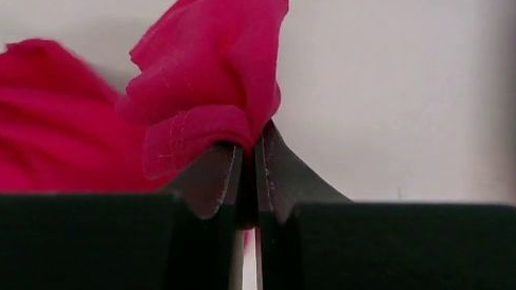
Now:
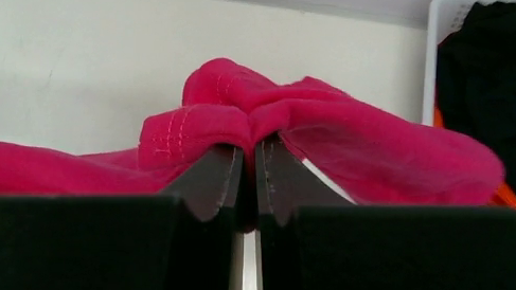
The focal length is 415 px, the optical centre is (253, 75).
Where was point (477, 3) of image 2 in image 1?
out of view
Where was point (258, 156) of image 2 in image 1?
on the gripper
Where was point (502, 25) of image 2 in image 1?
out of view
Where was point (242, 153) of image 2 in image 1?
on the gripper
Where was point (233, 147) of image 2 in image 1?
on the gripper
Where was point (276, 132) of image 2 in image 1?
on the gripper
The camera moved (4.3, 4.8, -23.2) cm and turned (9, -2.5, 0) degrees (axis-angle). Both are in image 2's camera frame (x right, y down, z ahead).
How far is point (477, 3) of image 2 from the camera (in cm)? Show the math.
In image 1: out of view, so can't triangulate
Estimated depth ≈ 61.2 cm
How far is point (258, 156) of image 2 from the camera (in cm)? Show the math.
In image 1: it moves with the camera, so can't triangulate
Estimated depth ≈ 10.2 cm
